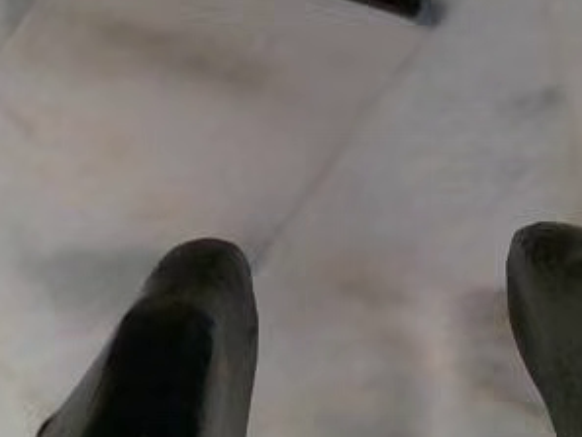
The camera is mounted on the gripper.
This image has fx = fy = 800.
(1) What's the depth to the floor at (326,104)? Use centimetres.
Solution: 69.2
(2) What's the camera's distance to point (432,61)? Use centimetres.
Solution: 68.5
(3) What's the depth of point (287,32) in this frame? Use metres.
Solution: 0.712
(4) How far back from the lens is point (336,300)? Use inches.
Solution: 26.1
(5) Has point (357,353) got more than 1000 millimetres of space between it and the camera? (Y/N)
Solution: N
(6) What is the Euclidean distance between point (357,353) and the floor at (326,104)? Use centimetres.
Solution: 21.5
